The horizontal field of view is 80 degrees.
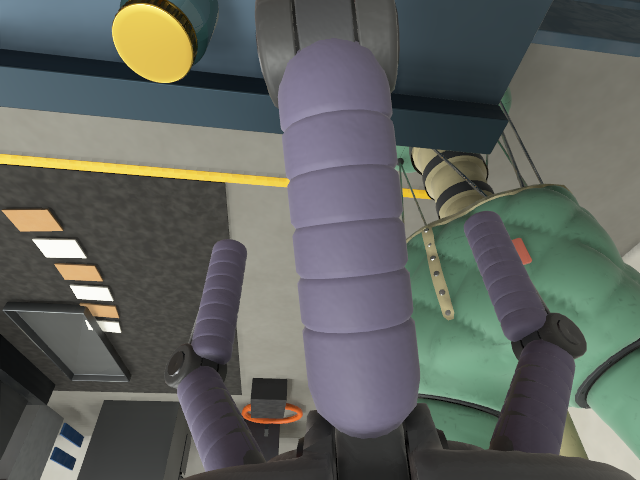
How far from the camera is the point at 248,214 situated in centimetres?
175.9

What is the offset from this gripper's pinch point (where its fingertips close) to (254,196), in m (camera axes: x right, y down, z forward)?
(-0.298, -0.171, 1.544)

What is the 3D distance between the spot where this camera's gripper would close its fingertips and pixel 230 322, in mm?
64

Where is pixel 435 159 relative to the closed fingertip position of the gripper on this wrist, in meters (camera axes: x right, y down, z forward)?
(0.258, -0.165, 0.745)

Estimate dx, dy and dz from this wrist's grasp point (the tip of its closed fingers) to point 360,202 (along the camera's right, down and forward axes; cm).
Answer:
(-0.5, 1.7, -9.0)

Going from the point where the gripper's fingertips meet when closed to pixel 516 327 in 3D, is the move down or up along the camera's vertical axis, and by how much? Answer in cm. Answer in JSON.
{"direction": "down", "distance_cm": 4.8}

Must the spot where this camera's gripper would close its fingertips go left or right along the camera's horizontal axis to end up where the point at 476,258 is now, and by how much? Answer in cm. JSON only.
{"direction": "right", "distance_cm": 4.8}

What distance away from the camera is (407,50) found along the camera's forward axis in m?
0.337

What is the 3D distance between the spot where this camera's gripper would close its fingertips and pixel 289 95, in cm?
8.9

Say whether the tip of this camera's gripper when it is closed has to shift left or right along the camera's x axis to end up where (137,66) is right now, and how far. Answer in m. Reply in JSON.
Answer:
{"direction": "left", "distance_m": 0.133}

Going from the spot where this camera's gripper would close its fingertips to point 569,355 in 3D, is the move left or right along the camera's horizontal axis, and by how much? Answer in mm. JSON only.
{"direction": "right", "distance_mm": 62}

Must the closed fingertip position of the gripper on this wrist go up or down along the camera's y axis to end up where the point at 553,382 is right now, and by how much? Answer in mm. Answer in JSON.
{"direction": "down", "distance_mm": 58}

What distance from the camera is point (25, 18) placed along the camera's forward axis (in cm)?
31.2

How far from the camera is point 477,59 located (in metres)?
0.344

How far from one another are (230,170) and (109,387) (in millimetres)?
2799

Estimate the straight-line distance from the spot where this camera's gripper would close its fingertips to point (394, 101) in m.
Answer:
0.256

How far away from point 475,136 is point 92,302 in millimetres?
2490

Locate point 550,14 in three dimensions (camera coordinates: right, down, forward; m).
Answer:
(0.282, -0.276, 0.464)

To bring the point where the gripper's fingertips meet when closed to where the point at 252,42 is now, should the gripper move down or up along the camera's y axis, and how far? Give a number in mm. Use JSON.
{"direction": "up", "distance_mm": 150}

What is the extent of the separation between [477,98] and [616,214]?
1.909m
